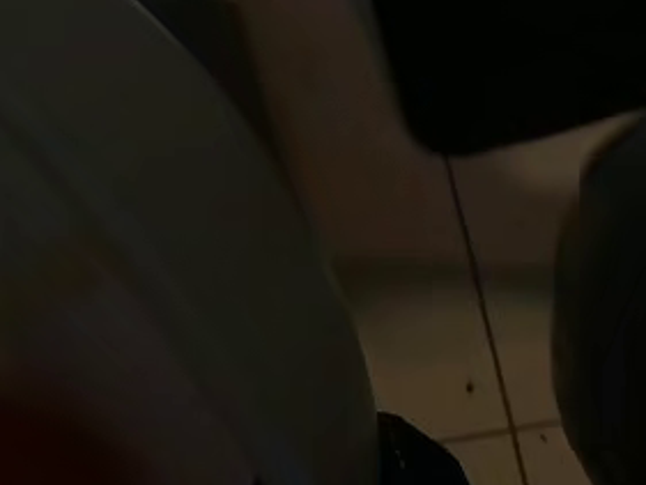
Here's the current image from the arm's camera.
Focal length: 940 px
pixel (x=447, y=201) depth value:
67.7 centimeters
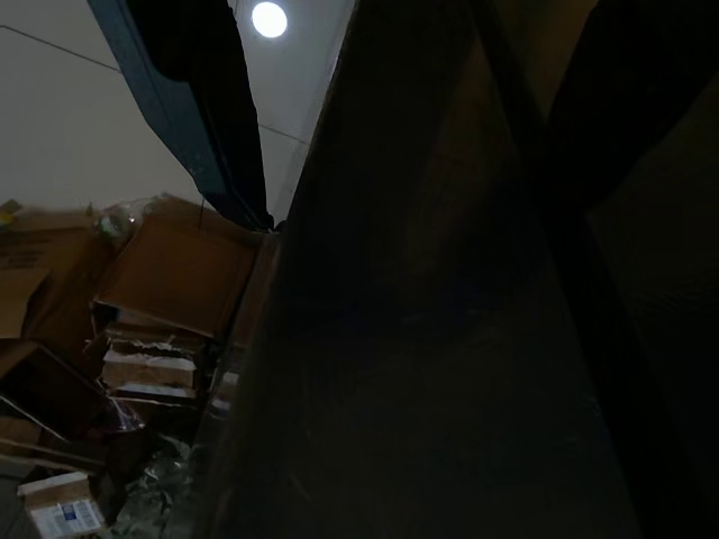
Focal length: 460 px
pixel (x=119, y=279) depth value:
83.9 centimeters
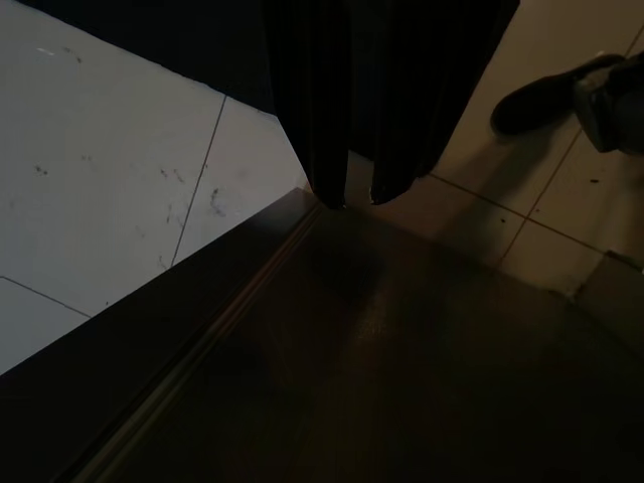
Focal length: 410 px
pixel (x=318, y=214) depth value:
60.0 centimeters
